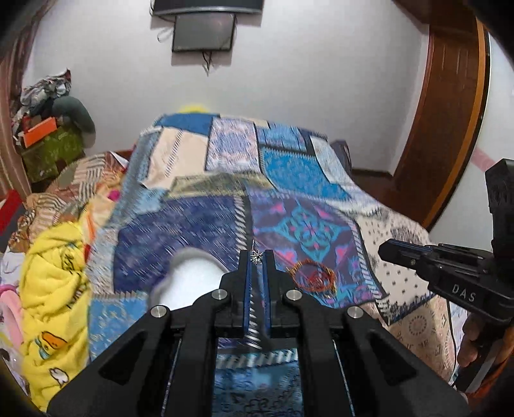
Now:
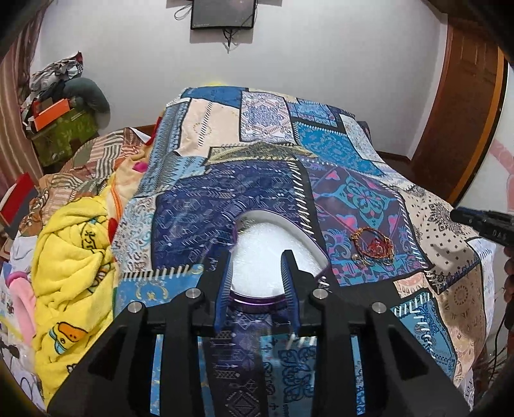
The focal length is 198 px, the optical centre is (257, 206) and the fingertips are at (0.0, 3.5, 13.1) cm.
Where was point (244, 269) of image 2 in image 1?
[174, 298]
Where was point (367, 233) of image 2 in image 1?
[307, 266]
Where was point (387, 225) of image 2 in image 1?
[333, 256]
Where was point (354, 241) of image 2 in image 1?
[291, 276]
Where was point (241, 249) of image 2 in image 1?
[174, 281]
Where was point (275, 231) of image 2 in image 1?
[207, 266]
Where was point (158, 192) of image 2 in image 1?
[121, 224]
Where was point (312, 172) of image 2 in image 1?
[257, 206]
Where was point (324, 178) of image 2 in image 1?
[268, 212]
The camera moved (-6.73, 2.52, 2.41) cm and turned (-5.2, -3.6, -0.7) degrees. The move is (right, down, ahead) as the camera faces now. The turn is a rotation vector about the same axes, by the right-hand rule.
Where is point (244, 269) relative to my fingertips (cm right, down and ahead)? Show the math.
In image 1: (174, 298)
Lens distortion: too large to triangulate
Estimated depth ≈ 17.0 cm
Right of the camera ≈ -1.1 cm
Down from the camera ≈ 5.6 cm
Offset = (right, down, depth) − fingertips = (-1.1, 5.6, 17.0) − (0.0, 3.5, 13.1) = (-1.1, 2.1, 3.9) cm
Between the fingers? no
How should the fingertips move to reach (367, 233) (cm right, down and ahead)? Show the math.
In image 1: (307, 266)
Lens distortion: too large to triangulate
Estimated depth ≈ 24.9 cm
Right of the camera ≈ 15.6 cm
Down from the camera ≈ 3.7 cm
Offset = (right, down, depth) − fingertips = (15.6, 3.7, 24.9) − (0.0, 3.5, 13.1) = (15.6, 0.2, 11.8) cm
Between the fingers? no
